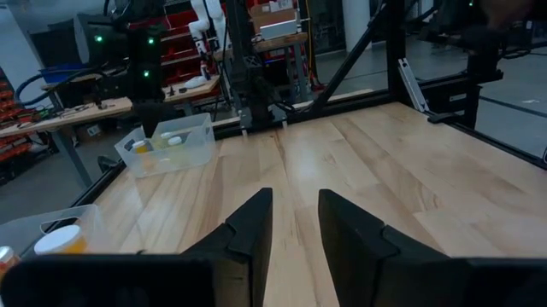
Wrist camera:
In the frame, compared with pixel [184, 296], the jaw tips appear higher.
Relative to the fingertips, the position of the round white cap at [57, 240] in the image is lower.
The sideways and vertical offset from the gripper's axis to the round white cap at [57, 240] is 25.6 centimetres to the left and 13.9 centimetres down.
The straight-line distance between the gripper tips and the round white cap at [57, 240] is 33.2 centimetres.
